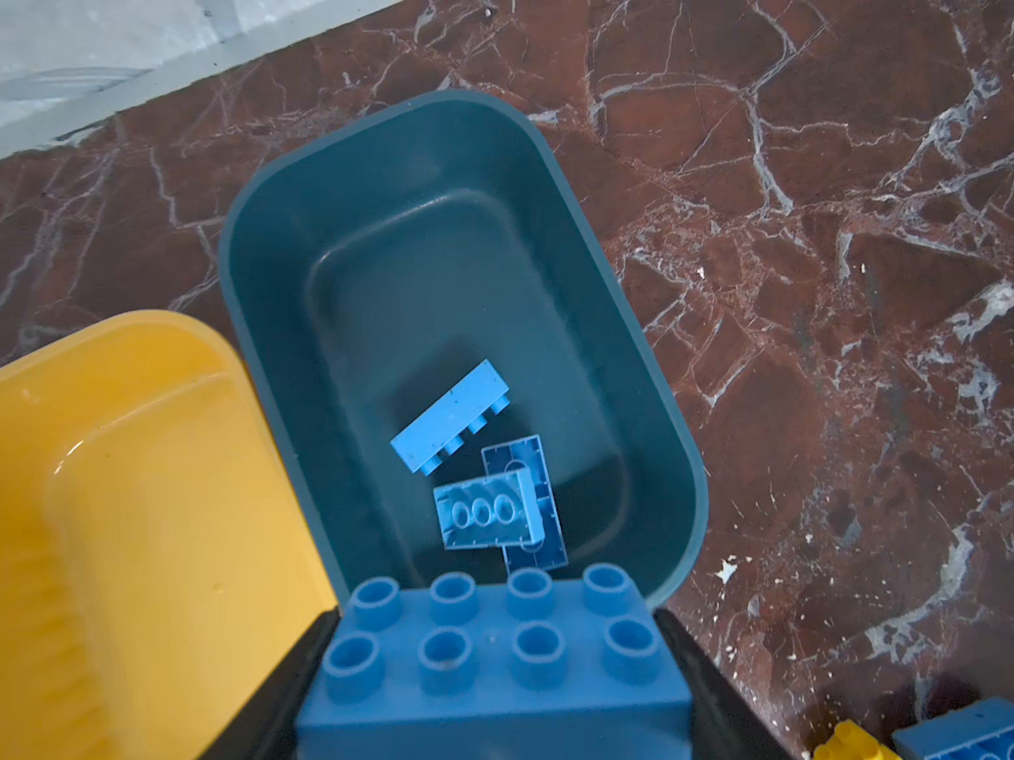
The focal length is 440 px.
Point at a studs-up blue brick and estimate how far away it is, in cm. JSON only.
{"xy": [523, 678], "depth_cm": 7.1}
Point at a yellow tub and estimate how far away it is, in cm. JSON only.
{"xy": [103, 567], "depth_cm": 24.1}
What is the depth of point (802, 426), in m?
0.261
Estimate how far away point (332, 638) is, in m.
0.083
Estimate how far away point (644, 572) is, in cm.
20.0
